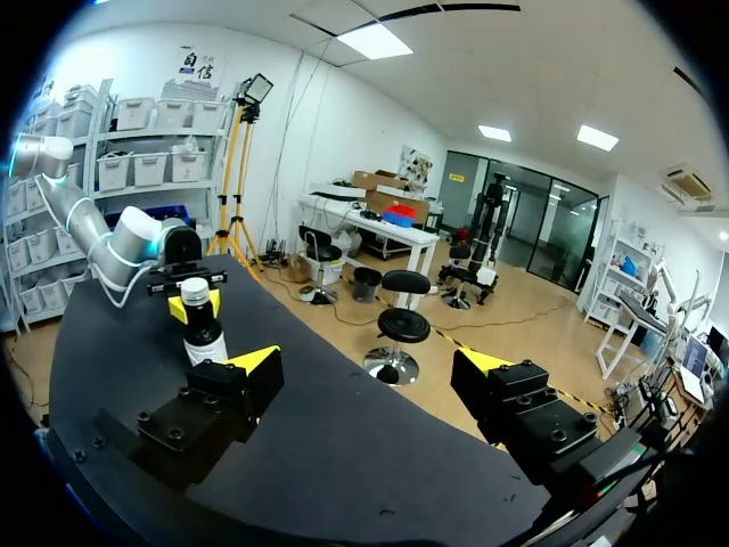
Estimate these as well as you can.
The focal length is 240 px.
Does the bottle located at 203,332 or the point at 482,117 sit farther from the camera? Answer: the point at 482,117
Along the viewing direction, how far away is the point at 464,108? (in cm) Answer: 275.6 centimetres
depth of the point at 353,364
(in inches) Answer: 18.0 inches
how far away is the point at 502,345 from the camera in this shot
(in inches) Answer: 72.8 inches
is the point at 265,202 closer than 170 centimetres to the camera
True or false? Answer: false
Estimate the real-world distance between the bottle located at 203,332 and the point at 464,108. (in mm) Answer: 3911 millimetres
